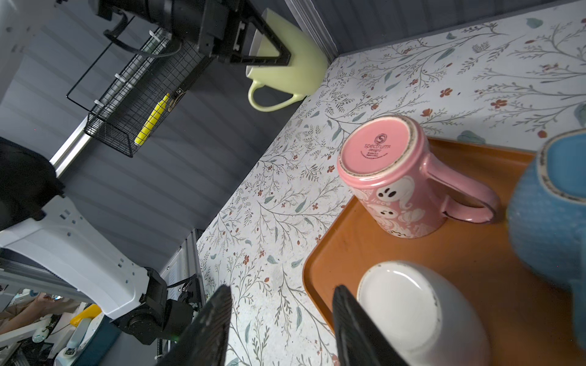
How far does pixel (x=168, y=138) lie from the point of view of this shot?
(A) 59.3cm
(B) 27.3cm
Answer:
(A) 59.3cm
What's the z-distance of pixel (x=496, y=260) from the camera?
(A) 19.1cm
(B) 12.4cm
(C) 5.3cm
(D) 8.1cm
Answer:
(A) 19.1cm
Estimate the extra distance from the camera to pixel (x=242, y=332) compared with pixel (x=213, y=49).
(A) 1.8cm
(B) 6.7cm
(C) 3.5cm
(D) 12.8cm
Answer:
(D) 12.8cm
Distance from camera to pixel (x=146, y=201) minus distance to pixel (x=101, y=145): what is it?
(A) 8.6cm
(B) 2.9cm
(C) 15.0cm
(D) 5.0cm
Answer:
(A) 8.6cm
